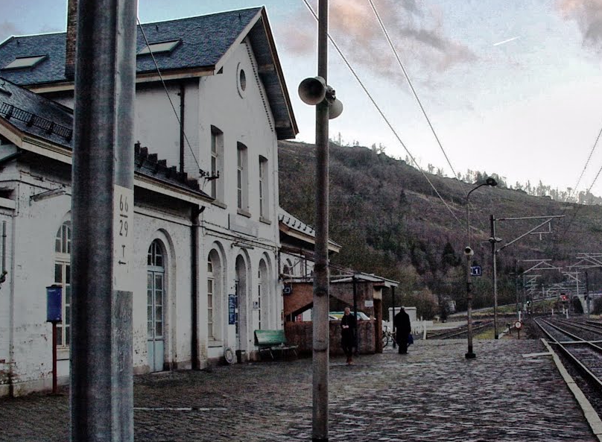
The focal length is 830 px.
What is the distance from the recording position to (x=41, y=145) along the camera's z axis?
15.2m

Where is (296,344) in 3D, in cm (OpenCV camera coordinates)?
(-17, 434, 2906)

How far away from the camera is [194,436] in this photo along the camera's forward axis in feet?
34.8

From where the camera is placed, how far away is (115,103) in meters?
5.33

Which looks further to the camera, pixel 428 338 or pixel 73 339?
pixel 428 338

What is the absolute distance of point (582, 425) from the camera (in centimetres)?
1071

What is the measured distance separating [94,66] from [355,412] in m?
8.66

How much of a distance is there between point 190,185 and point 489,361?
33.3 ft

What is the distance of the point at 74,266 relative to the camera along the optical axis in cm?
512

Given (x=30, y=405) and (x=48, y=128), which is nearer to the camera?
(x=30, y=405)

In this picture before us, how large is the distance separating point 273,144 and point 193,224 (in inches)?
348

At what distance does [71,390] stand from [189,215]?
58.2 feet

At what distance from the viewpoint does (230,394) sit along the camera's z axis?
15820 mm

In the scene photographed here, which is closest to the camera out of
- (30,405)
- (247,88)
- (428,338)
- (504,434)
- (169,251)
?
(504,434)

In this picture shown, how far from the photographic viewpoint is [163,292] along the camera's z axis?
70.8 feet

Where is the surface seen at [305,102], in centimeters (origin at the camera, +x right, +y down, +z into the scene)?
(4, -117, 817)

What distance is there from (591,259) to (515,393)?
52786 mm

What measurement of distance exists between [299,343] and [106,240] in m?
24.5

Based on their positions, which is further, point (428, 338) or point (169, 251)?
point (428, 338)

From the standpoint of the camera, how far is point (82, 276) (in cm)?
508

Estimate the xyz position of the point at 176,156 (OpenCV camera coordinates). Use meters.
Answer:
(-3.53, -1.84, 23.59)

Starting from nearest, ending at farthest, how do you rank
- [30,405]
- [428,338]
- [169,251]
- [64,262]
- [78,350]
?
[78,350] < [30,405] < [64,262] < [169,251] < [428,338]

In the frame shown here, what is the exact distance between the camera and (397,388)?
53.7 ft
